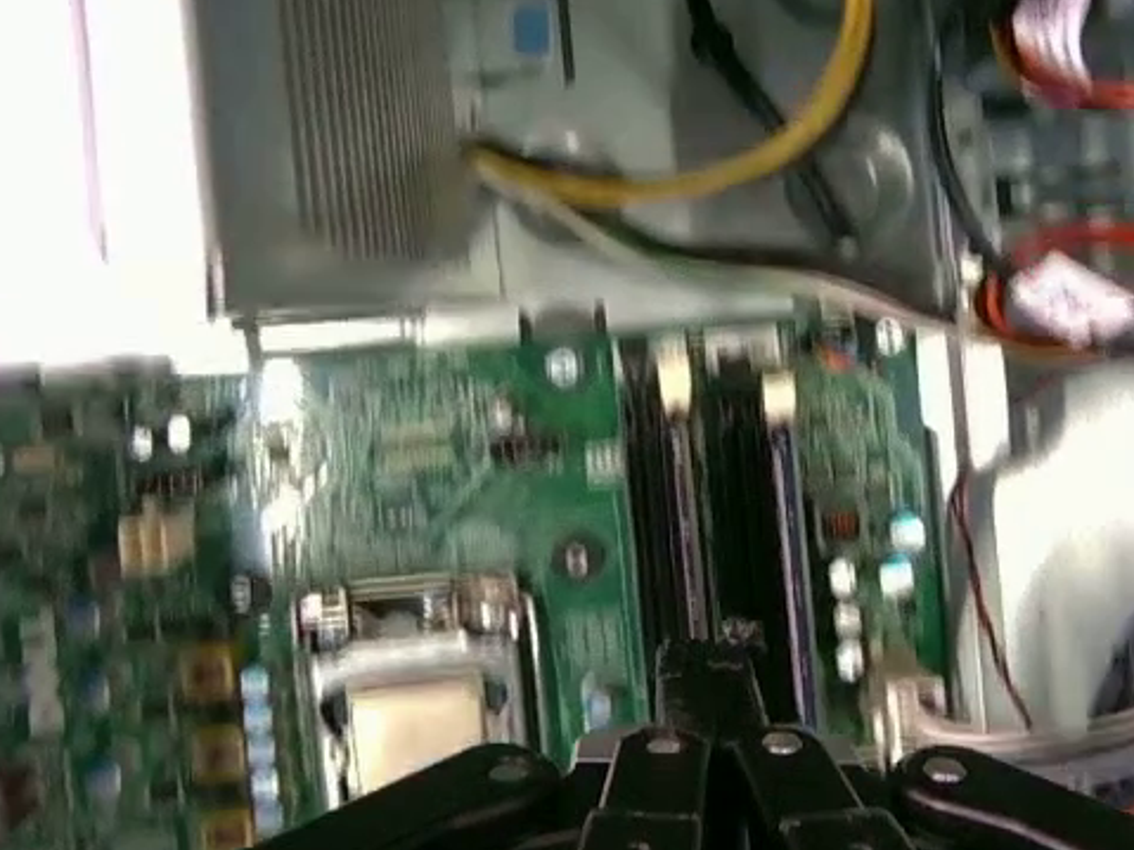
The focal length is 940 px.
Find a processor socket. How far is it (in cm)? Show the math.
Pixel: (422, 664)
Opposite edges: (306, 702), (535, 653)
Apparent span = sqrt((535 - 306)**2 + (702 - 653)**2) = 234 px
Actual span ~ 5.1 cm
Distance = focal length * actual span / apparent span = 940 * 5.1 / 234 = 20.5 cm
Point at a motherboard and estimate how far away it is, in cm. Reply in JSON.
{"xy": [202, 607], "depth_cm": 20.9}
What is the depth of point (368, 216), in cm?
11.0
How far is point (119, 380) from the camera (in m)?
0.209
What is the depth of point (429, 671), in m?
0.205
